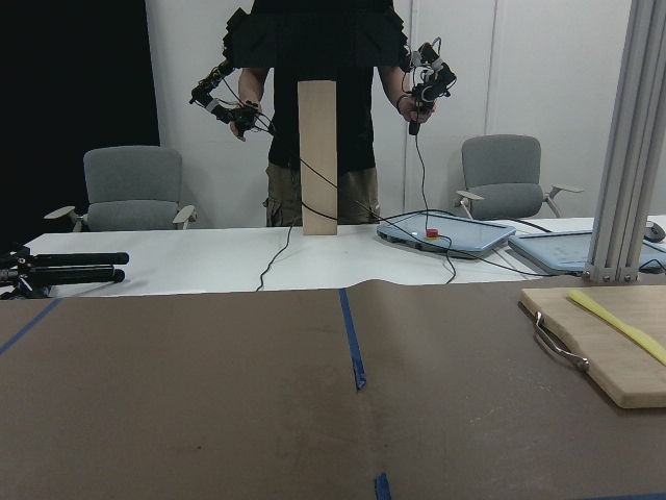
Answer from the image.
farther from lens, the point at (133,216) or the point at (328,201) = the point at (133,216)
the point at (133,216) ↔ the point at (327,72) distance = 1349 mm
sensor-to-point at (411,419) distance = 431 mm
